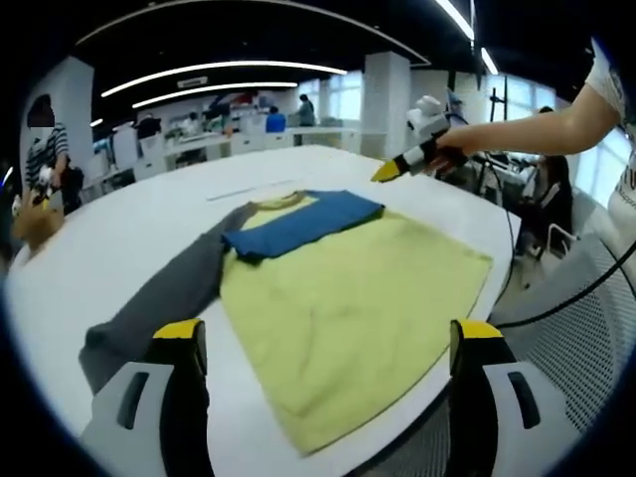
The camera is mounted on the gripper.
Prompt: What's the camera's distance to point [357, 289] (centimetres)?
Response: around 25 centimetres

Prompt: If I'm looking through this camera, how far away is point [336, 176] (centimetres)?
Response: around 65 centimetres

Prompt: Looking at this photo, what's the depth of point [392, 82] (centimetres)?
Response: around 323 centimetres

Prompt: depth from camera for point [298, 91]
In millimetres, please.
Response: around 5085 millimetres

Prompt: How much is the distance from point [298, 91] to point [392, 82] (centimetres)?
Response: around 303 centimetres

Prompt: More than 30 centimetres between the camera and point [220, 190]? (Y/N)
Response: Y

